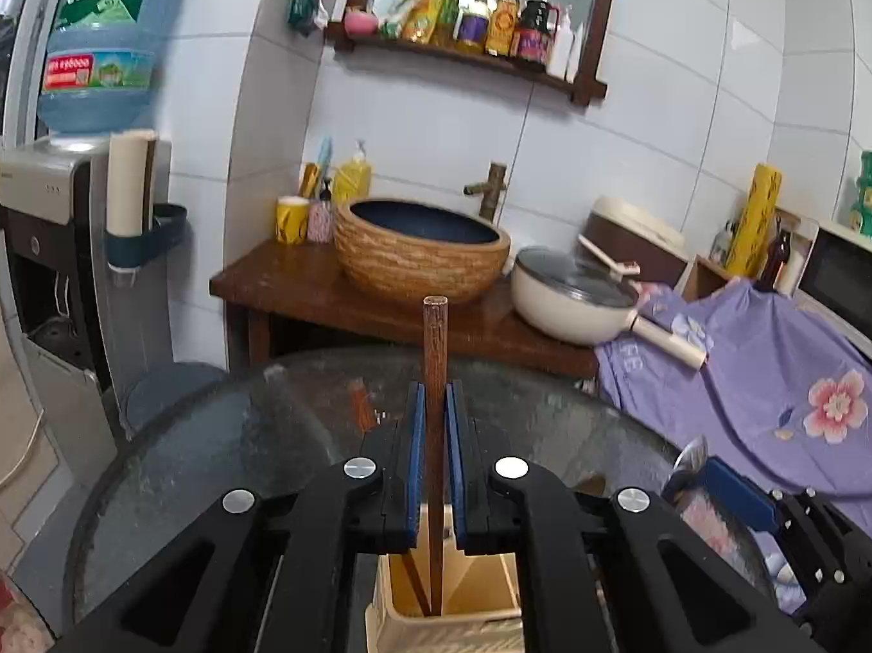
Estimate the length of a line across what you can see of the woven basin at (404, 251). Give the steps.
Real size: about 33.9 cm
Edges: (335, 237), (500, 270)
Size in pixels = sqrt((500 - 335)^2 + (270 - 237)^2) = 168 px
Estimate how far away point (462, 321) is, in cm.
76.4
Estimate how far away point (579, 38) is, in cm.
87.8
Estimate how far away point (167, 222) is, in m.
0.591
